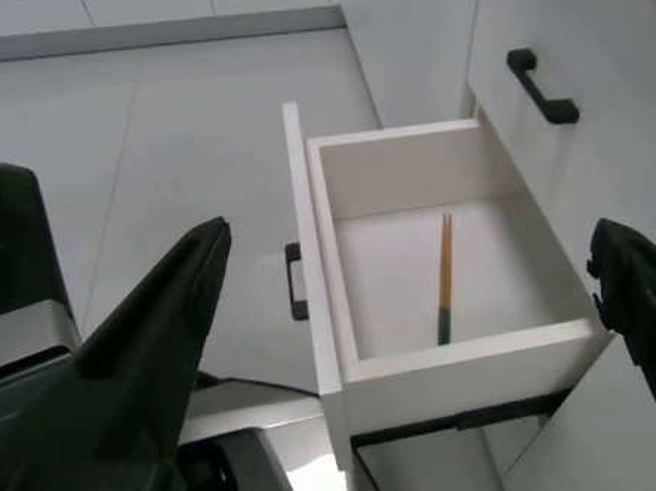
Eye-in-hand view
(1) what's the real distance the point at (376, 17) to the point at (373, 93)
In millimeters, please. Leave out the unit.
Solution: 217
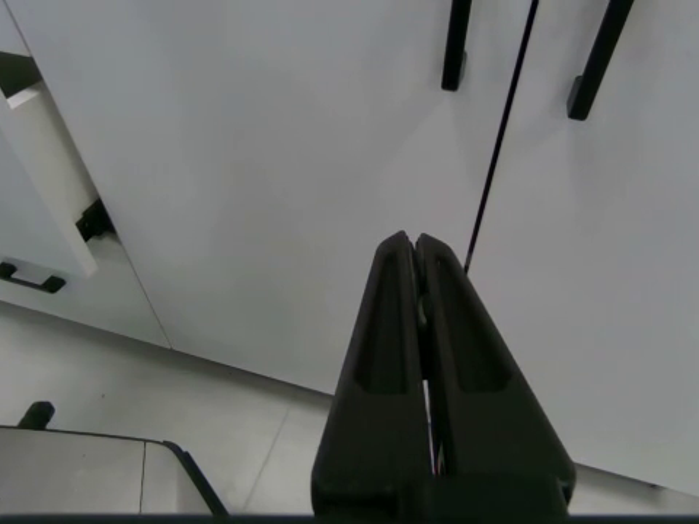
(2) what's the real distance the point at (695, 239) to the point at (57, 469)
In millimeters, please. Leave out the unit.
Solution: 641
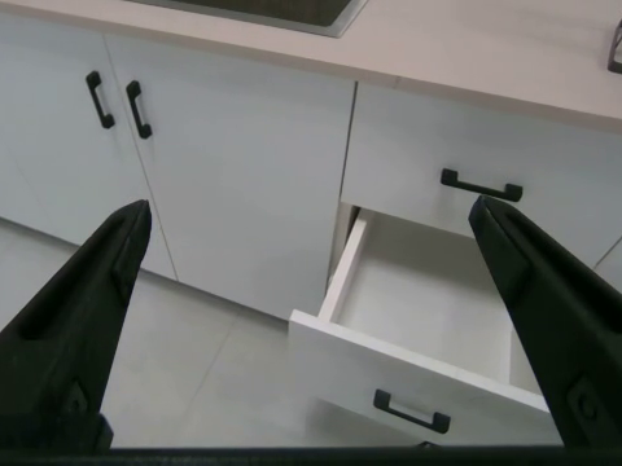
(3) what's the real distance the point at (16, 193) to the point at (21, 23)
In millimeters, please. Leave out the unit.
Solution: 525
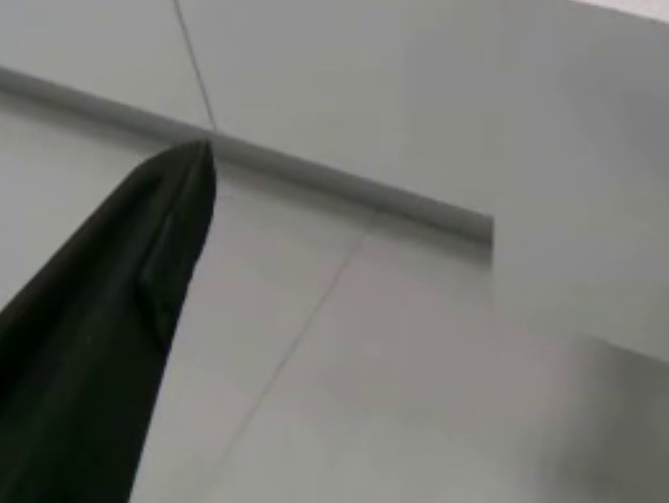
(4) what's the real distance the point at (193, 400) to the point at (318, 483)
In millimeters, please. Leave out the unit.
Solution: 144
